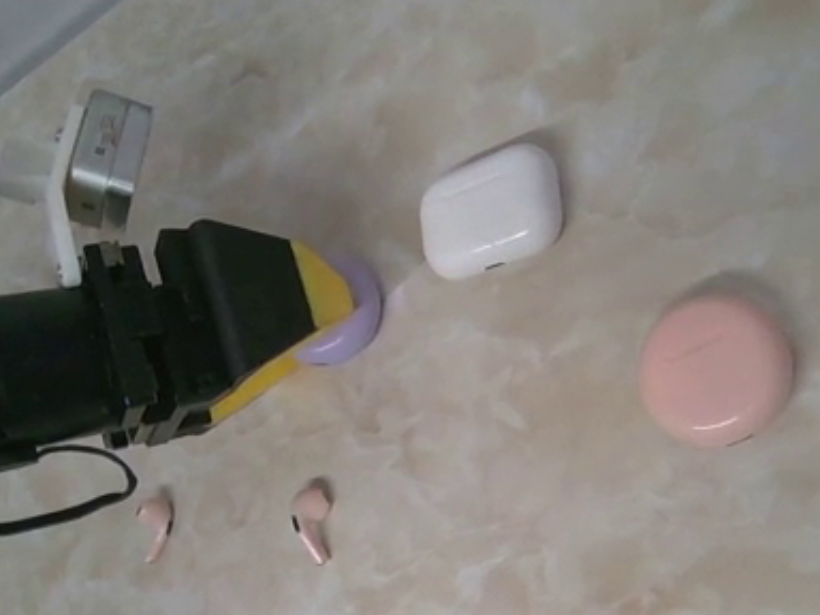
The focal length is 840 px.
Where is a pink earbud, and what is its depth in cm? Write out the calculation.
Position in the image: (312, 505)
Edge pixels: (311, 481), (311, 558)
Size in the image = 558 - 481 = 77 px
Physical size ~ 3.3 cm
Distance = focal length * physical size / size in the image = 840 * 3.3 / 77 = 36.0 cm
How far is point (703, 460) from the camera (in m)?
0.281
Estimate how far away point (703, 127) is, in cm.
30.1
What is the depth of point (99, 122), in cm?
31.5
